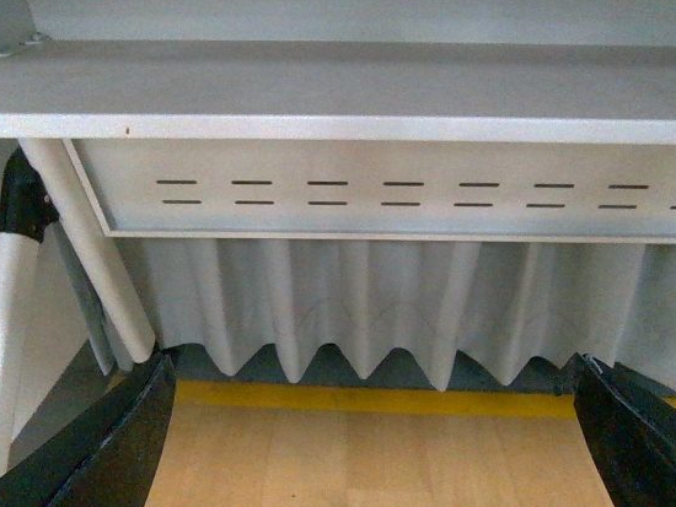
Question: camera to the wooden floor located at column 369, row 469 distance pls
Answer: Around 71.3 centimeters.

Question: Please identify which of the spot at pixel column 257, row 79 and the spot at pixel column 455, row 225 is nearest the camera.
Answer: The spot at pixel column 257, row 79.

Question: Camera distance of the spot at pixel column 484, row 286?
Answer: Around 75.3 centimeters.

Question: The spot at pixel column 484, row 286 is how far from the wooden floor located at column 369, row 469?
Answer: Around 32.1 centimeters.

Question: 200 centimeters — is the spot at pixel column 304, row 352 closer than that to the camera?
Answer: Yep.

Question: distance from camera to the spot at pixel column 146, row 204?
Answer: Around 56.2 centimeters.

